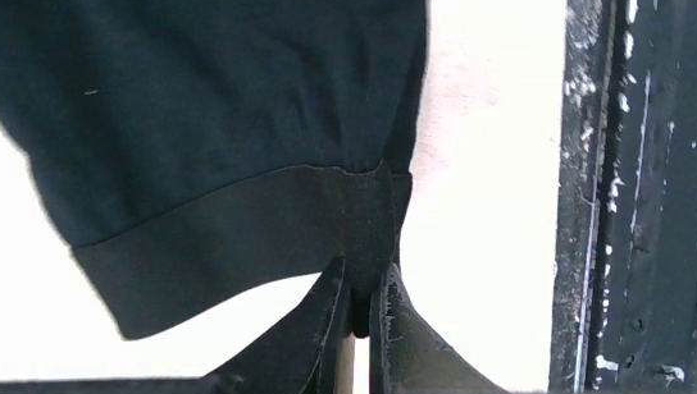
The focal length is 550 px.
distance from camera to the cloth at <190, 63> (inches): 7
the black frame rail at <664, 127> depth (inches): 8
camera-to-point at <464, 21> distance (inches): 7
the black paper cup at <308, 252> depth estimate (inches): No black paper cup in this image
